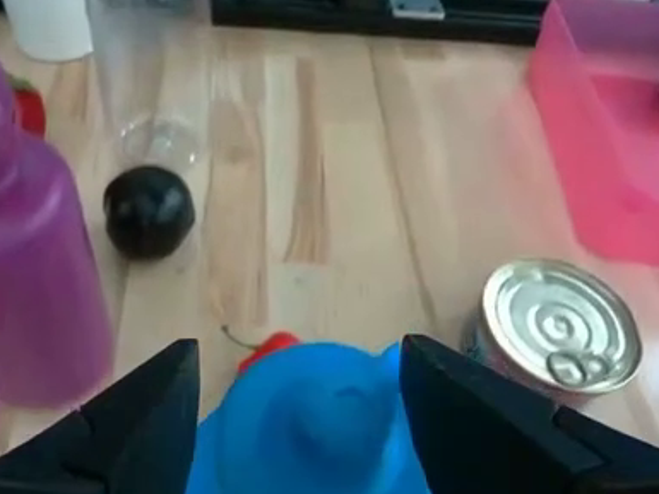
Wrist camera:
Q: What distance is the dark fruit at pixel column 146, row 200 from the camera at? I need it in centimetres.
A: Approx. 32.8 centimetres.
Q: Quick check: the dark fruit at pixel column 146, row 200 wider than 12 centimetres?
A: No.
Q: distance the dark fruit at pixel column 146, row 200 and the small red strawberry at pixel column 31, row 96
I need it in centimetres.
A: Approx. 12.4 centimetres.
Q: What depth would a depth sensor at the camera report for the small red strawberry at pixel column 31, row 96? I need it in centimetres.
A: Approx. 37.4 centimetres.
